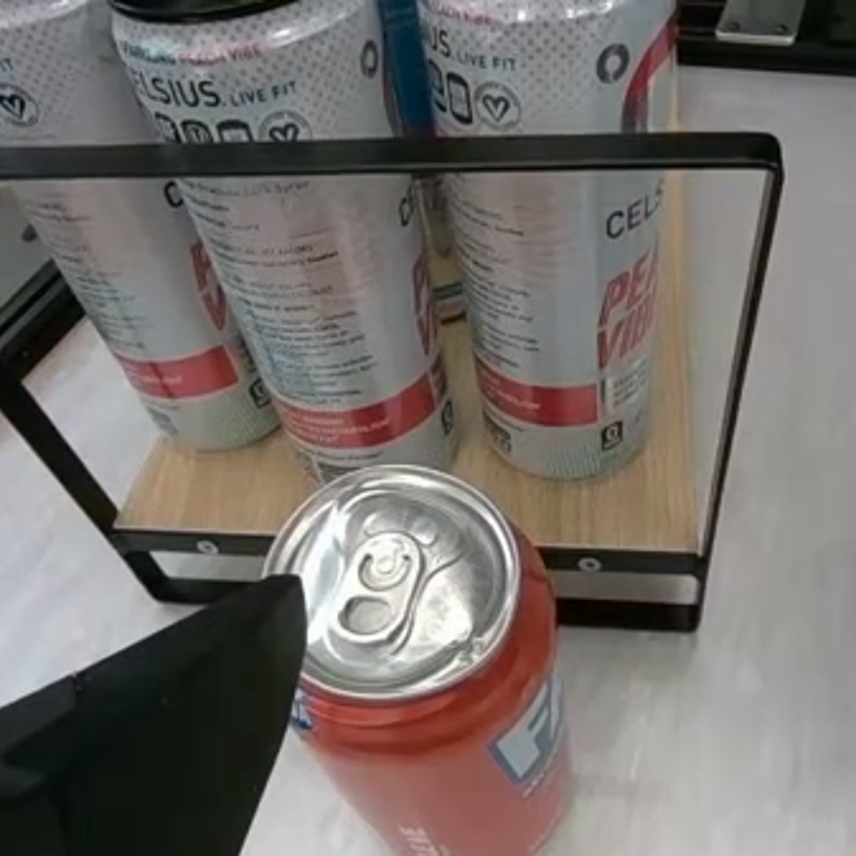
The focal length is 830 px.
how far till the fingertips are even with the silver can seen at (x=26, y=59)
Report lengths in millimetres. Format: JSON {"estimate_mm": 109}
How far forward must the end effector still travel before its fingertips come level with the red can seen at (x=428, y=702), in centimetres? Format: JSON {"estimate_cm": 3.2}
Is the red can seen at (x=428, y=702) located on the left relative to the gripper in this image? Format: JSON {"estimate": true}
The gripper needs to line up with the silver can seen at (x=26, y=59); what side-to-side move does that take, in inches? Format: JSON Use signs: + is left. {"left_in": 4.8}
